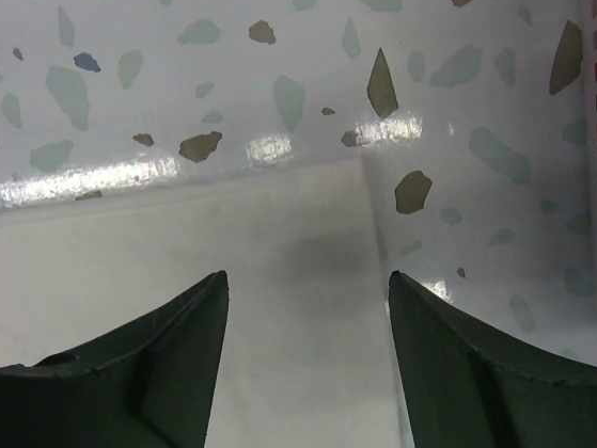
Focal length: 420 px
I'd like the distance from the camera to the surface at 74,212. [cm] 18.6 cm
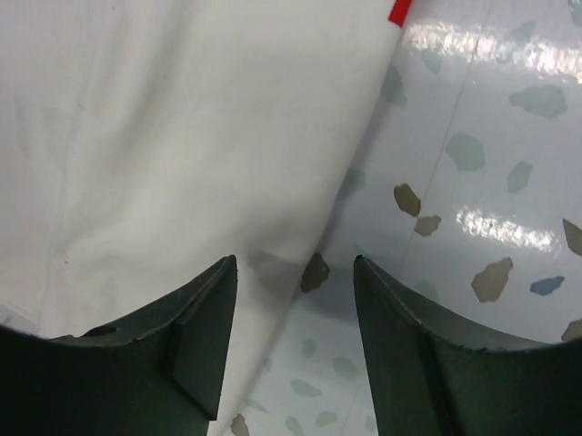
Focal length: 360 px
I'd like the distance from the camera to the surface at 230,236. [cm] 16.6 cm
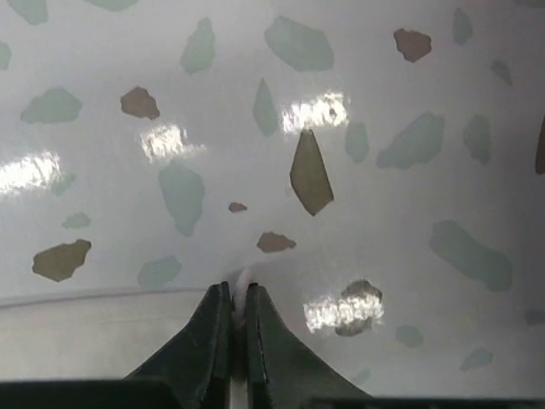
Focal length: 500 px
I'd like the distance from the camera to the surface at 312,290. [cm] 15.4 cm
